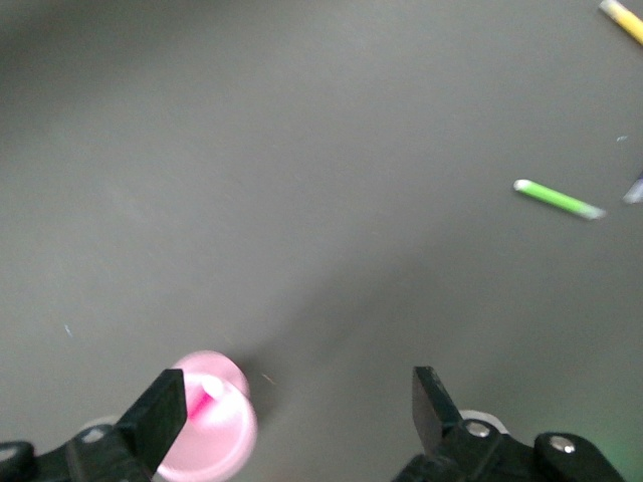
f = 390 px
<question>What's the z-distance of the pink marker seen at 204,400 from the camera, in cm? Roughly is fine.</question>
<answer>around 41cm</answer>
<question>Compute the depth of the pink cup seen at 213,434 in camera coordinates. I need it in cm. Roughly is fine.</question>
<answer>around 40cm</answer>
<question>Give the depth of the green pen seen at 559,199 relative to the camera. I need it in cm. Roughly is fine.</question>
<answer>around 51cm</answer>
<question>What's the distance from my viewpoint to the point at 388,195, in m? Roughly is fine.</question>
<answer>around 0.47m</answer>
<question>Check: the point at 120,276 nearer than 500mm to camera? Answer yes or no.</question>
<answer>yes</answer>
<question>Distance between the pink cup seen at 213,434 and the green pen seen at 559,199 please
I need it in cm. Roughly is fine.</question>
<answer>around 51cm</answer>
